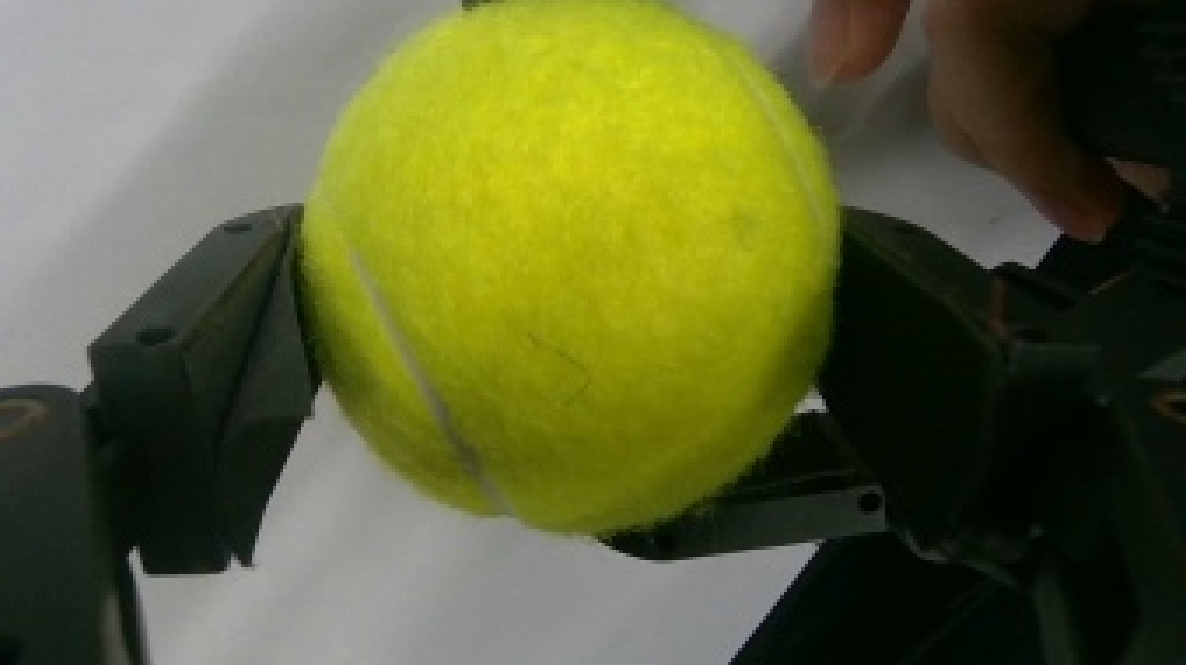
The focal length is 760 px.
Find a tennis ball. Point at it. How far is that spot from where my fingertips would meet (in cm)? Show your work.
Where the fingertips would meet: at (562, 272), depth ≈ 10.8 cm
Tennis ball: at (572, 215), depth ≈ 7.7 cm
Ahead = object depth − fingertip depth = 7.7 − 10.8 = -3.1 cm
Right of the fingertips ≈ 0.0 cm
Down from the fingertips ≈ -0.4 cm
Distance = √(ahead² + right² + down²) = √((-3.1)² + 0.0² + (-0.4)²) = 3.1 cm
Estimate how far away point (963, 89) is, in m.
0.16
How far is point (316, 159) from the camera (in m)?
0.17
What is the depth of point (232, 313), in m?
0.08
